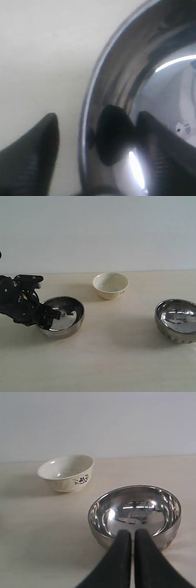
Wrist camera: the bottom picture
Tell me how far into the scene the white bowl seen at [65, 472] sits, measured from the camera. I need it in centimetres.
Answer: Approximately 61 centimetres.
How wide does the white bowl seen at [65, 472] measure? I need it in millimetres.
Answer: Approximately 111 millimetres.
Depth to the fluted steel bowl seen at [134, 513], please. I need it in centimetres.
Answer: Approximately 40 centimetres.
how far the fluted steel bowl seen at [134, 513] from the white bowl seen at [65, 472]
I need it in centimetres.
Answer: Approximately 28 centimetres.
